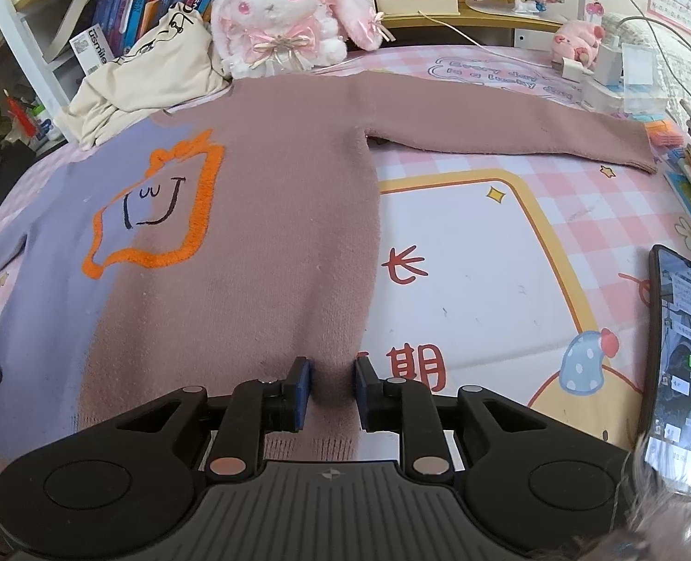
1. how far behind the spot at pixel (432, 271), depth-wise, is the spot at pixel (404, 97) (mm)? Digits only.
108
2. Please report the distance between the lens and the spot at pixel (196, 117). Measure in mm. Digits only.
360
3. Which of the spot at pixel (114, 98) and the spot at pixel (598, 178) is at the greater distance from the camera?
spot at pixel (114, 98)
